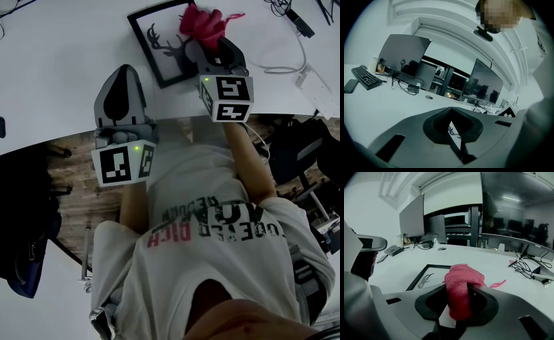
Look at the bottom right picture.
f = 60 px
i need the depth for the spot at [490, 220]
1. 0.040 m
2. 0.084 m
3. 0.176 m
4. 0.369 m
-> 3.
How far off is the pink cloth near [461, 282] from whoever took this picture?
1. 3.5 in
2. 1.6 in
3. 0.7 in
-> 1.
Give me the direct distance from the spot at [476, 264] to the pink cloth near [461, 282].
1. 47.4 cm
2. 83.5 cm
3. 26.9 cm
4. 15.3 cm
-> 4.
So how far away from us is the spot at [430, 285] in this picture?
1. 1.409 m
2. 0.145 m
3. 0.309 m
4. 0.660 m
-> 2.
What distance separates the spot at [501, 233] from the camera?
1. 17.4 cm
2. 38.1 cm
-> 1.
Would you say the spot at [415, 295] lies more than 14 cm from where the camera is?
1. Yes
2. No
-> 2.
